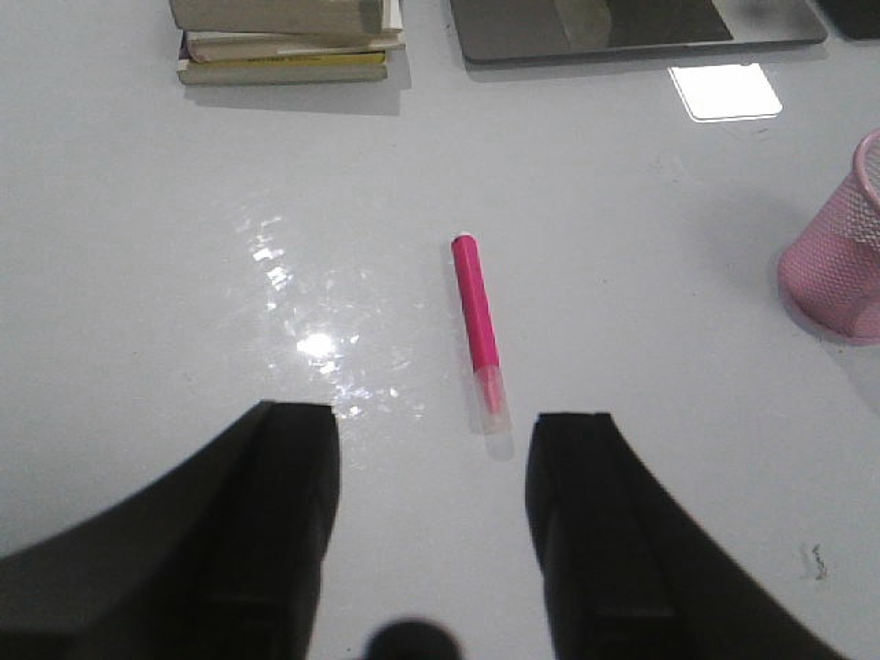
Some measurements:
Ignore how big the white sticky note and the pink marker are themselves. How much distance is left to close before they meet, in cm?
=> 22cm.
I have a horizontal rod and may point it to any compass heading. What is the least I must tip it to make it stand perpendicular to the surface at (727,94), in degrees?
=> 90 deg.
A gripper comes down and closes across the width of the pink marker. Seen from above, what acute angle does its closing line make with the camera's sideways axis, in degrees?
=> 12 deg.
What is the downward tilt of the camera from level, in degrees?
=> 59 deg.
